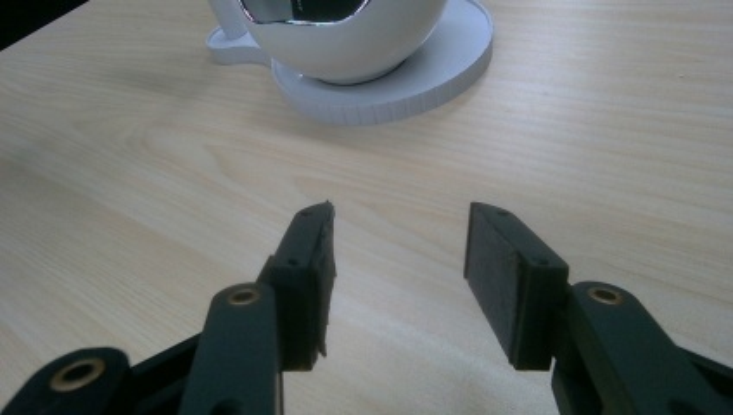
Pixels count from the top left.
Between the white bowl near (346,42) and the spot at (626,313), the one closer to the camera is the spot at (626,313).
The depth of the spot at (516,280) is 7.5 centimeters.
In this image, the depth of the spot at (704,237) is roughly 15.8 centimeters.
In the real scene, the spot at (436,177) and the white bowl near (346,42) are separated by 8.8 centimeters, point to point.
